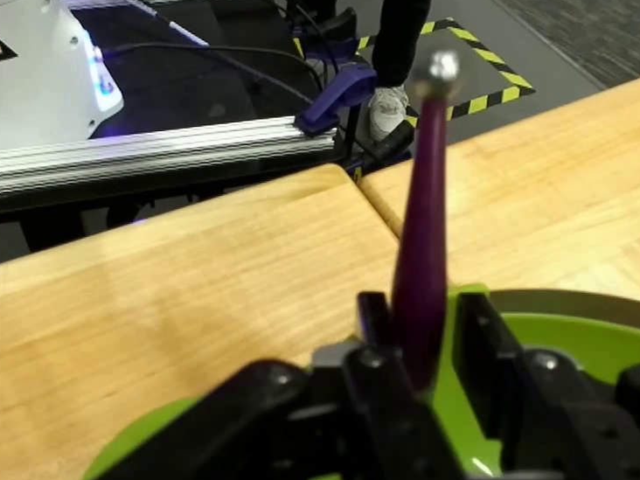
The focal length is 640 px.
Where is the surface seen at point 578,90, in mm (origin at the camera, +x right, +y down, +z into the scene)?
(801, -463, 2026)

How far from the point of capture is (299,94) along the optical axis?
0.65 metres

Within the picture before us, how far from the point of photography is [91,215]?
653mm

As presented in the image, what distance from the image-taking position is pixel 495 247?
1.035 feet

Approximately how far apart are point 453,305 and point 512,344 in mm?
51

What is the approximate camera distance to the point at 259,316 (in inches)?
10.84

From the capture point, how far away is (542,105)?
1.95 meters

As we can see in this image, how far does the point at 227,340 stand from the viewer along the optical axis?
26.6 cm

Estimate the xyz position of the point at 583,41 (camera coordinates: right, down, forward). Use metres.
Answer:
(0.888, -0.669, 2.211)

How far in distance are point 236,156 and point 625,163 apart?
12.54 inches

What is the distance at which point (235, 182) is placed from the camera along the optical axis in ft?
1.94

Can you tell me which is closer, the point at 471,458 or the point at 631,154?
the point at 471,458

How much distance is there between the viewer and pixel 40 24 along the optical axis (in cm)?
50.0

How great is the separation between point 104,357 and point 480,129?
5.653 feet

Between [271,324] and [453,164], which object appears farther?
[453,164]

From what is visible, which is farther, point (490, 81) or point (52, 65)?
point (490, 81)

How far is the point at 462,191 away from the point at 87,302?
19.3cm

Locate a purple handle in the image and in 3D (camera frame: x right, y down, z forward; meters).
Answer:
(425, 233), at (0.026, -0.002, 0.159)
